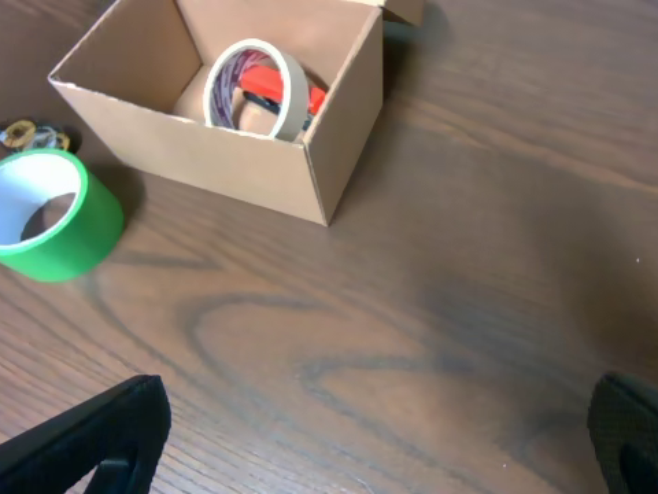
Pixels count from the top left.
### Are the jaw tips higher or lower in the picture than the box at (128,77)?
Lower.

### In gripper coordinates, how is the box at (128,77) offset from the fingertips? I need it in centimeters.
Left 20.0 centimetres, up 4.7 centimetres, forward 30.4 centimetres.

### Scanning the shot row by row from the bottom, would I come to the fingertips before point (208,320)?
Yes.

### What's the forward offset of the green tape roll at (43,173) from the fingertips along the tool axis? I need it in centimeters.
Around 26.4 centimetres.

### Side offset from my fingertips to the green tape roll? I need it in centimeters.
Left 26.3 centimetres.

